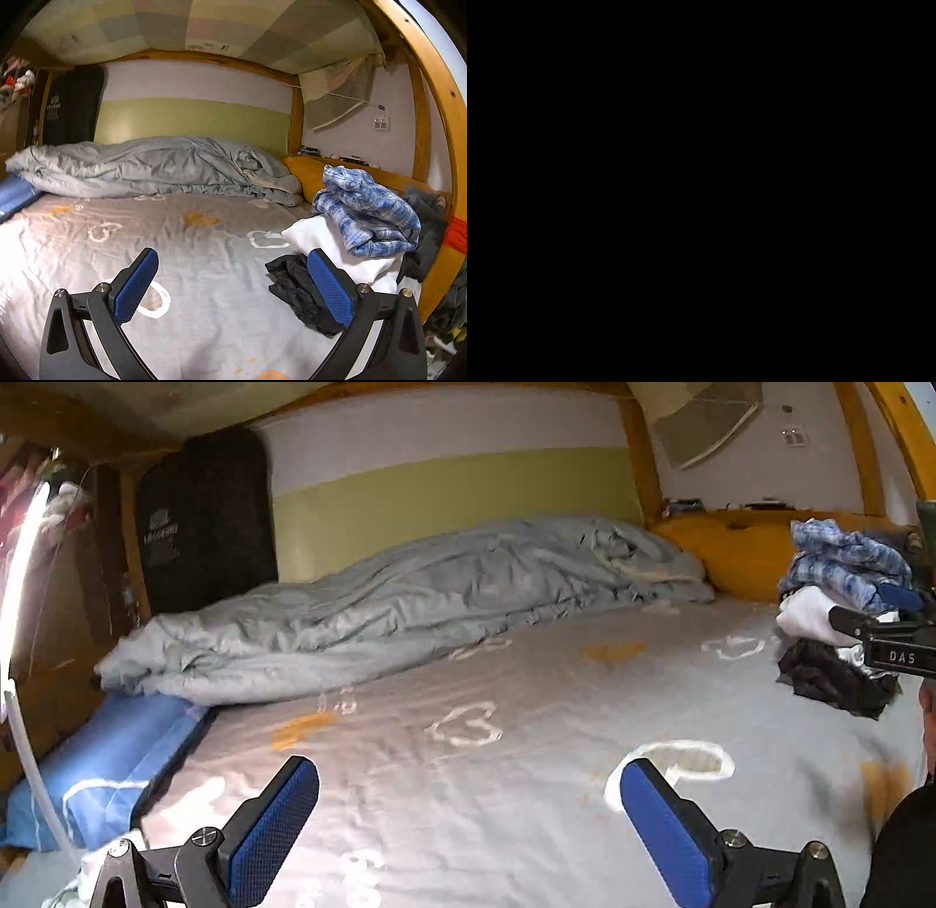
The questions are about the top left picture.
Say the depth of the crumpled grey-blue duvet at column 146, row 167.
=> 0.79m
The blue plaid garment at column 368, row 210: less than 0.09m from camera? True or false?
=> false
How far apart are the yellow pillow at column 307, row 175 and the spot at pixel column 128, row 241 in real space, point to point?
=> 0.88m
If you measured straight from the blue plaid garment at column 368, row 210 to the grey sheet at column 204, row 263 with a ruler, what would you get?
=> 0.34m
